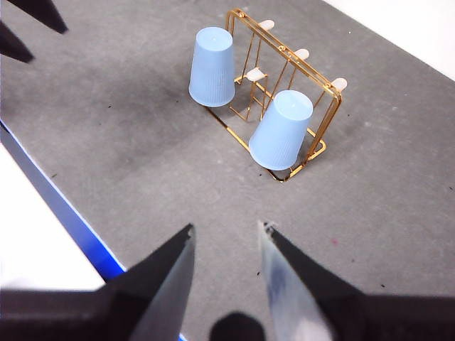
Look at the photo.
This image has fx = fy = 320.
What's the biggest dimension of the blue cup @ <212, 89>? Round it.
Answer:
5 inches.
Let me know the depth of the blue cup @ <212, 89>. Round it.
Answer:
20 inches.
